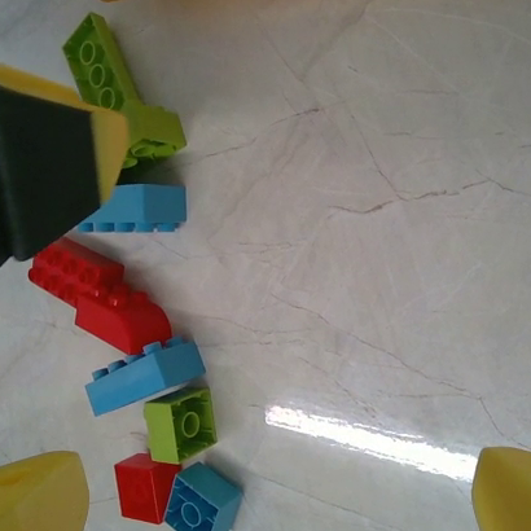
Query: Looking at this image, would you say the gripper sits to the right of the red brick near column 101, row 295? (yes/no)
Result: yes
Query: Does the blue brick near column 145, row 372 need to be pushed right or left to be horizontally centred in the photo?
Result: right
